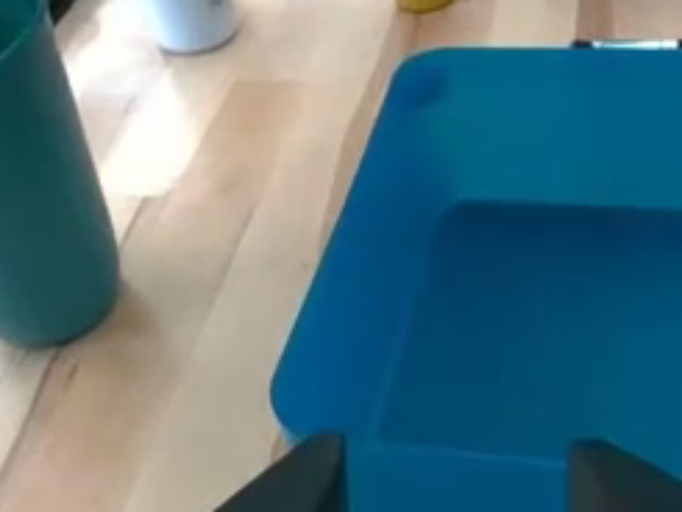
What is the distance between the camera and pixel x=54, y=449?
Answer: The depth is 32.4 cm.
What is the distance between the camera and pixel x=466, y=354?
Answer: The depth is 32.3 cm.
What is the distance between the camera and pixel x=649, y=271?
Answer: The depth is 33.7 cm.
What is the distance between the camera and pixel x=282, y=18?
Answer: The depth is 53.3 cm.
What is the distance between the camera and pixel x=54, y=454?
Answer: The depth is 32.3 cm.
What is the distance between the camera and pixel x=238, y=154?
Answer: The depth is 44.1 cm.
